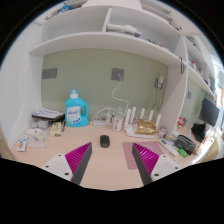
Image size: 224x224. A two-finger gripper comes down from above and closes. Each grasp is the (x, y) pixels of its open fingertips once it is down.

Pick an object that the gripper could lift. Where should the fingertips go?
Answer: [[98, 141], [111, 142]]

